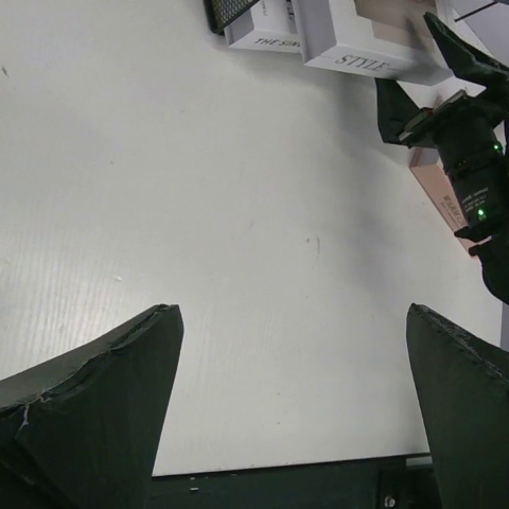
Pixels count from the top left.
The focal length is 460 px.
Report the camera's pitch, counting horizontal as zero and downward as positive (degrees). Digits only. 52
